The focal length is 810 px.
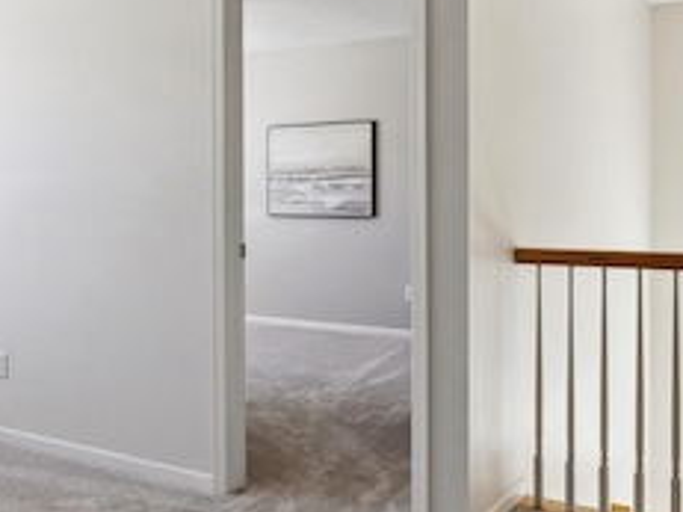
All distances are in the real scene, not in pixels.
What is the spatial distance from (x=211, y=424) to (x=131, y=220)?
2.97 ft

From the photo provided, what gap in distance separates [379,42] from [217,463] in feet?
14.4

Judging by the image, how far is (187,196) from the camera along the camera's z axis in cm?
320

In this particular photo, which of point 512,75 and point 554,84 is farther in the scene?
point 554,84

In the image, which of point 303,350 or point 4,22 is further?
point 303,350

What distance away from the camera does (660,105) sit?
5792 mm

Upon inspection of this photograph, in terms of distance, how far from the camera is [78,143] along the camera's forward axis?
11.4 ft

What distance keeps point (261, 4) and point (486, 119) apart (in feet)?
10.2

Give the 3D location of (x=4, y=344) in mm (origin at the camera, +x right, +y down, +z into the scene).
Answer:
(-1601, 410, 3776)

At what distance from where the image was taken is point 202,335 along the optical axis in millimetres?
3204

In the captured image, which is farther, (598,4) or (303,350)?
(303,350)

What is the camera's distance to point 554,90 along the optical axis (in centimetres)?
360

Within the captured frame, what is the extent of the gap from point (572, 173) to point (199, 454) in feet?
7.04

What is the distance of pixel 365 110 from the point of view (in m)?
6.79

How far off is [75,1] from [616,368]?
363 cm

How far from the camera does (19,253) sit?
3705 millimetres

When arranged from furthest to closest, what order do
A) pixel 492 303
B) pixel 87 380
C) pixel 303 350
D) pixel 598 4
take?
1. pixel 303 350
2. pixel 598 4
3. pixel 87 380
4. pixel 492 303

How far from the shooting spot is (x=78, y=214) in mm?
3511

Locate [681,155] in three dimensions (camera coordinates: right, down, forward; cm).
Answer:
(237, -72, 575)

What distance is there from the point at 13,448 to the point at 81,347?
0.63 metres

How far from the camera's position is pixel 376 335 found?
6.76m

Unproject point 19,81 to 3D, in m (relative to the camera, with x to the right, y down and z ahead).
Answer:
(-1.51, -0.82, 3.65)

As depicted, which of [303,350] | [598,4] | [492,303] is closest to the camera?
[492,303]
